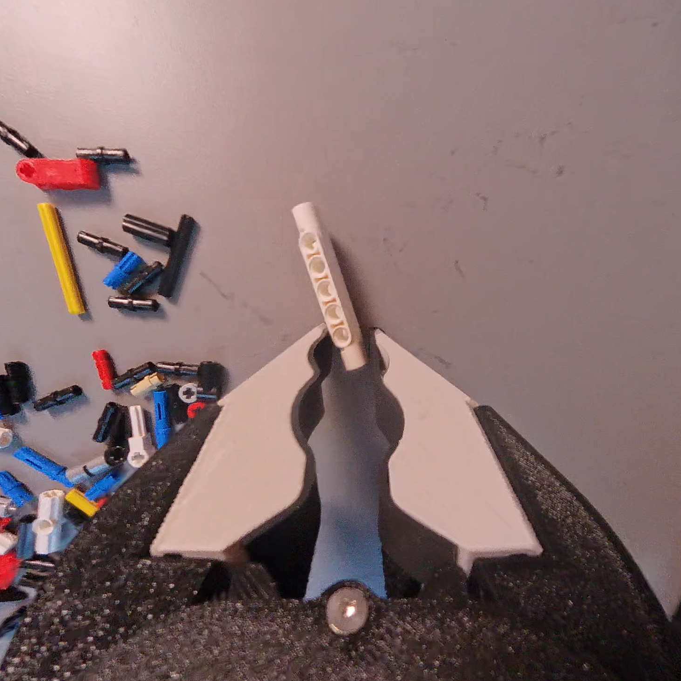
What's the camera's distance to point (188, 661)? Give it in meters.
0.04
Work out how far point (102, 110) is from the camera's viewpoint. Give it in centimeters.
15
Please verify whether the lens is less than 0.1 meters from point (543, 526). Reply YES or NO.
YES
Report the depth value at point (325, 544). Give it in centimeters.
16
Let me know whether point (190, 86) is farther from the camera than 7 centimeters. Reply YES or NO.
YES
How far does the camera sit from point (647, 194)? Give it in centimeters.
16
